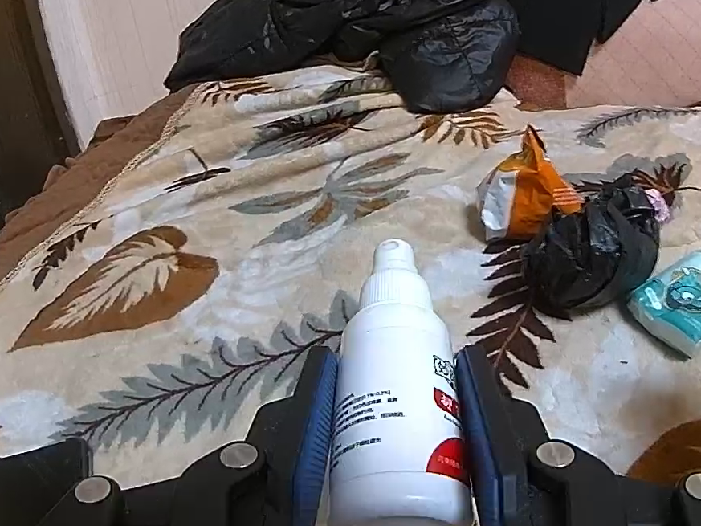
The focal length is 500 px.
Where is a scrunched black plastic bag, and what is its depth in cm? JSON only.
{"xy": [590, 253], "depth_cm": 23.3}
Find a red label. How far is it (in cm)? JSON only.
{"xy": [448, 460], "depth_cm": 8.7}
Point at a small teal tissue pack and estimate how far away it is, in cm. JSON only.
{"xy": [694, 297], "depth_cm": 24.3}
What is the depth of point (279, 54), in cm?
60.2
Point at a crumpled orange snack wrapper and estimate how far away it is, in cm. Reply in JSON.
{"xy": [522, 197], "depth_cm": 30.5}
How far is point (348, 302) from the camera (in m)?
0.271
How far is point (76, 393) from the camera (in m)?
0.233
